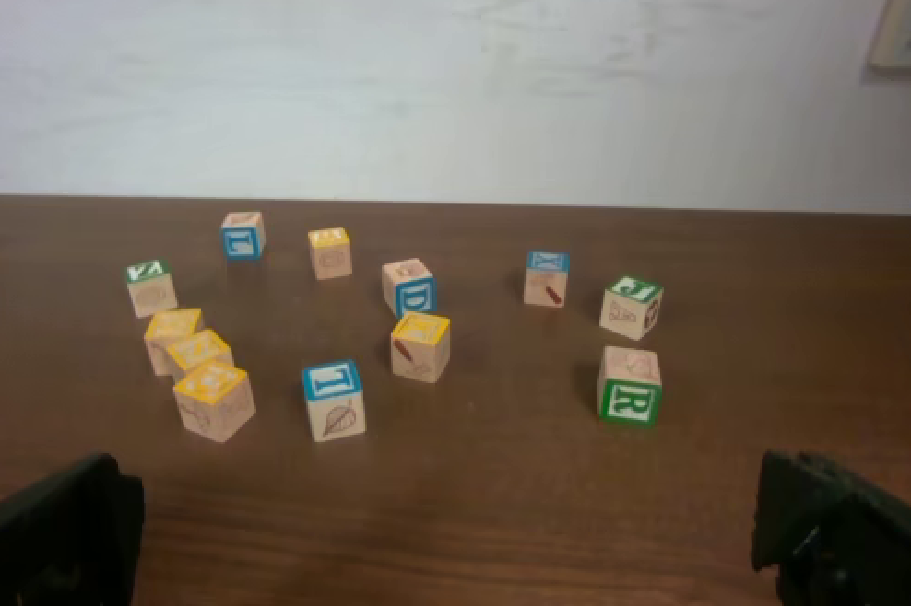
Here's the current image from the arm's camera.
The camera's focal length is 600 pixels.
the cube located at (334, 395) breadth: 3.1cm
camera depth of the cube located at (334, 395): 32.5cm
